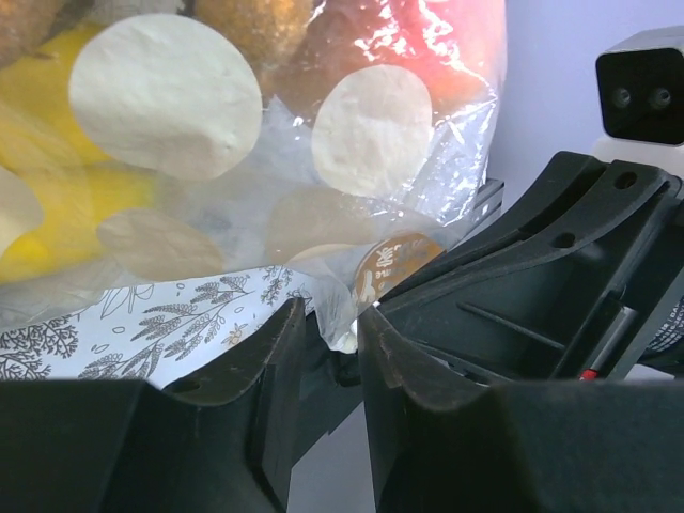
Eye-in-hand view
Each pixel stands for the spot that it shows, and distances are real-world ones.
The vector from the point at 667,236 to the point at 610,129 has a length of 6.8 cm.
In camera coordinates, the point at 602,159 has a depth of 19.6 cm.
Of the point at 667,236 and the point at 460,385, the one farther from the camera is the point at 667,236.
